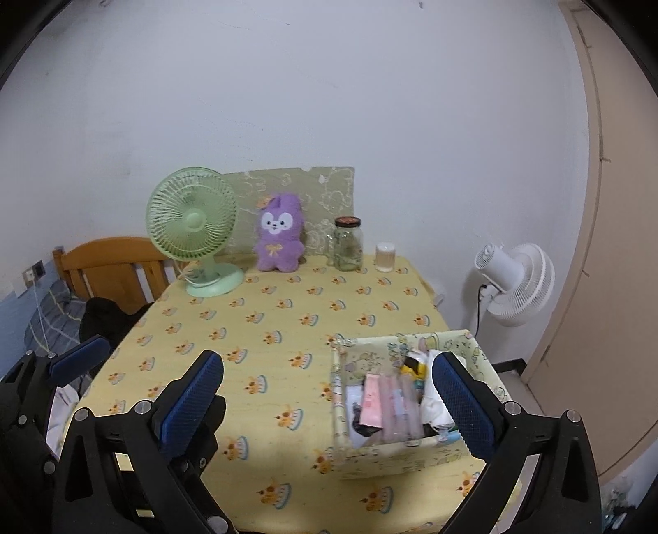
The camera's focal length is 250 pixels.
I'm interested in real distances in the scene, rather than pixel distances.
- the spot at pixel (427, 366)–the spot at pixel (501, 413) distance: 9in
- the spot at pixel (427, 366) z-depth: 11in
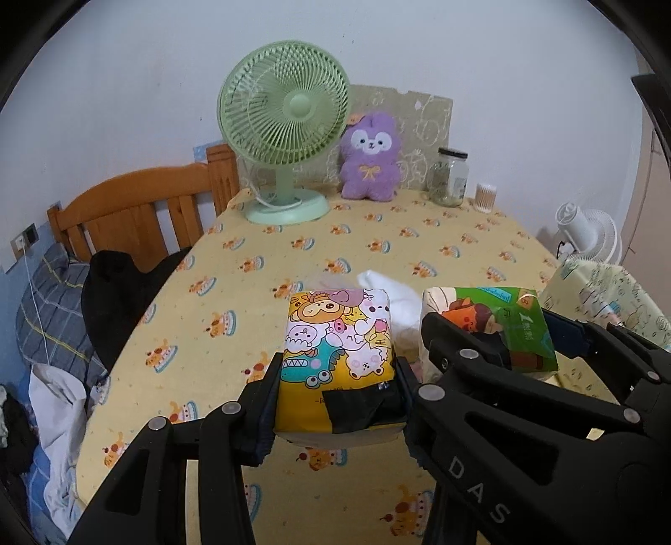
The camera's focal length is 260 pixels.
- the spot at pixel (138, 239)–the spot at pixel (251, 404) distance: 35in
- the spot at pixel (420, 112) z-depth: 20in
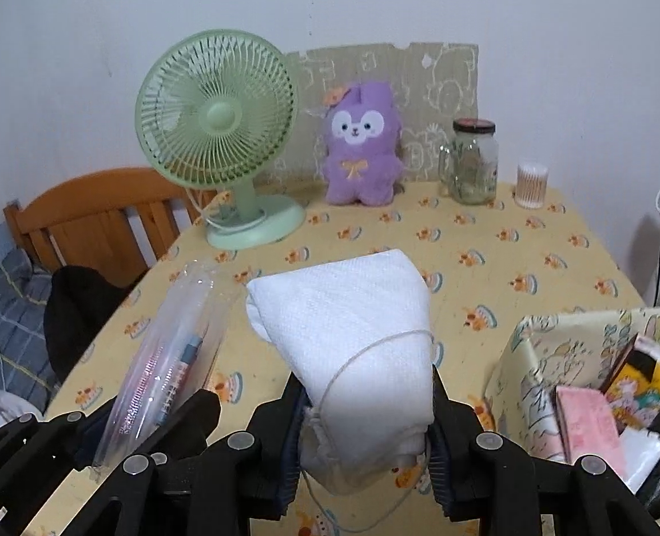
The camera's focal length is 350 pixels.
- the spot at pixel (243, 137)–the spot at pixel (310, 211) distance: 9in
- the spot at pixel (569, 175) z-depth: 23in
